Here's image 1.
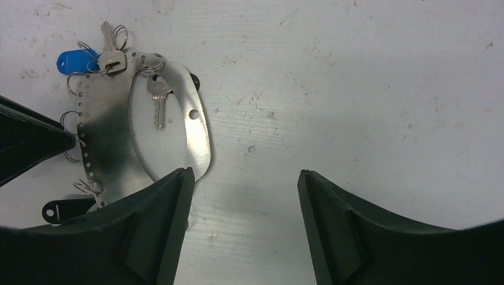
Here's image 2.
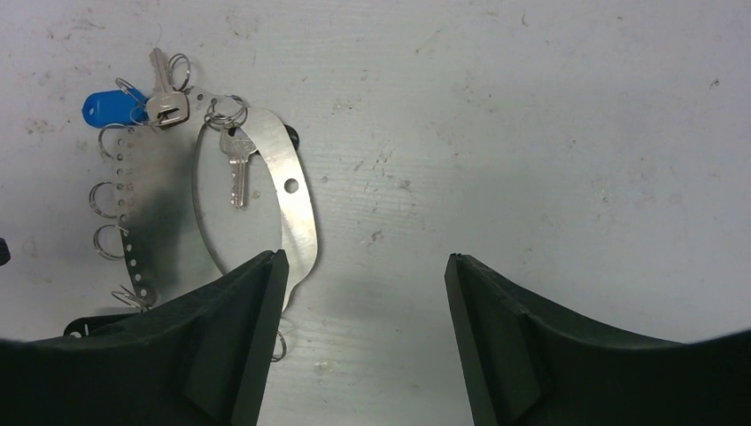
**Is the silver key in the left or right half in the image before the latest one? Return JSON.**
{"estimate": "left"}

